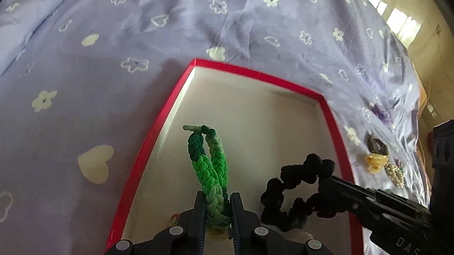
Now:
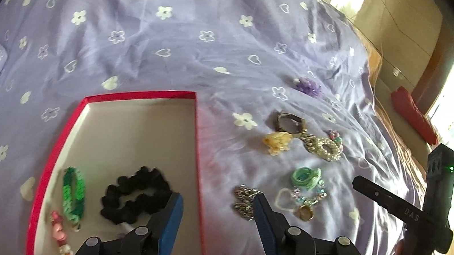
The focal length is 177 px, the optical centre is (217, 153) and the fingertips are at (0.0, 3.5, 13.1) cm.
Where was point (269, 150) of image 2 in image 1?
[369, 168]
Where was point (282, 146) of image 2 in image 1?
[380, 167]
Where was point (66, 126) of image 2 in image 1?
[178, 83]
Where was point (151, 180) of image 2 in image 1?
[324, 173]
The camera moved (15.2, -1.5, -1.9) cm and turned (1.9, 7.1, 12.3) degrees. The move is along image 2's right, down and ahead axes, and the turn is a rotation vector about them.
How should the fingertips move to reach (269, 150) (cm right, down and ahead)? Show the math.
In image 1: (369, 168)
Lens distortion: too large to triangulate
Depth by eye ≈ 26.7 cm
Right of the camera ≈ 8.1 cm
Down from the camera ≈ -0.4 cm
From the fingertips = (right, down, depth) - fingertips = (8.1, -0.4, 26.7) - (0.0, 3.5, 13.1) = (8.1, -3.9, 13.6) cm
Would closing now pinch that exact spot? no
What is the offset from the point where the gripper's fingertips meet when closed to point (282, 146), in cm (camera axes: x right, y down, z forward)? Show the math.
In image 1: (380, 167)
Lens distortion: too large to triangulate
Depth by eye ≈ 25.8 cm
Right of the camera ≈ 9.9 cm
Down from the camera ≈ -1.1 cm
From the fingertips = (right, down, depth) - fingertips = (9.9, -1.1, 25.8) - (0.0, 3.5, 13.1) = (9.9, -4.6, 12.7) cm
Would closing now pinch that exact spot? no
